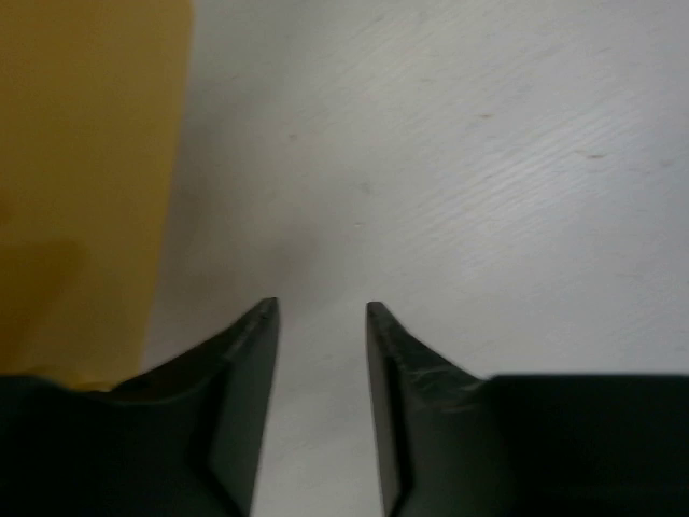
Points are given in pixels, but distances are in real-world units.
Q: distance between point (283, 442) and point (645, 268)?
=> Approx. 9.0 inches.
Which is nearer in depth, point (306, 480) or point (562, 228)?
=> Point (562, 228).
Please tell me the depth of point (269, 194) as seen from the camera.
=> Approx. 8.7 inches.
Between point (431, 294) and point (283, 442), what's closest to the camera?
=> Point (431, 294).
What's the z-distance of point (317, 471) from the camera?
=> Approx. 10.6 inches.
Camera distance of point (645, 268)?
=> Approx. 8.6 inches.
